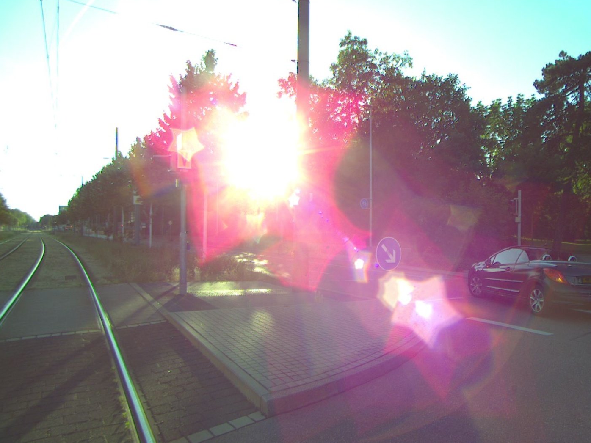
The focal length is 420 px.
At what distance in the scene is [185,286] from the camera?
1045cm

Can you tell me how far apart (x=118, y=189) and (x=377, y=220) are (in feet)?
63.6

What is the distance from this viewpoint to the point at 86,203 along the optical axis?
50179 mm

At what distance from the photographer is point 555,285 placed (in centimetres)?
743

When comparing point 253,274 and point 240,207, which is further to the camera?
point 240,207

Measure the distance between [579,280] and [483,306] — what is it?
197 centimetres

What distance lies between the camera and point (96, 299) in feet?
29.6

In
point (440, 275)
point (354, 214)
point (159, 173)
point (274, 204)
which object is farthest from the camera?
point (274, 204)

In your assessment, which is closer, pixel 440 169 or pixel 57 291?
pixel 57 291

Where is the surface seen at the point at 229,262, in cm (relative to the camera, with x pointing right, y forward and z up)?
(-252, 1639, -150)

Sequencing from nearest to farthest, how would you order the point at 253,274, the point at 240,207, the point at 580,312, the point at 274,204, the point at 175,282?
the point at 580,312
the point at 175,282
the point at 253,274
the point at 274,204
the point at 240,207

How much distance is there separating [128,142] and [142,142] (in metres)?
0.72

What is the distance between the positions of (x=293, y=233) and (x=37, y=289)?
6001 mm

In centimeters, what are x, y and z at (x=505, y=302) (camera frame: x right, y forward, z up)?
(494, 937, -183)

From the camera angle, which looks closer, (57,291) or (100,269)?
(57,291)

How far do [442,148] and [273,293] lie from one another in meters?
18.6

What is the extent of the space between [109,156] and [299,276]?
27116 mm

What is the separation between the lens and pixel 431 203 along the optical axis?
70.9 feet

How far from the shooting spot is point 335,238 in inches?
1167

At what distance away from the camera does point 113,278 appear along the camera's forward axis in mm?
11895

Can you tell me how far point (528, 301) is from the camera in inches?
323

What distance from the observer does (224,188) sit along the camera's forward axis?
51423 millimetres

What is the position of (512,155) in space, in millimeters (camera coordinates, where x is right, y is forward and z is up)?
(19560, 35948, 5721)
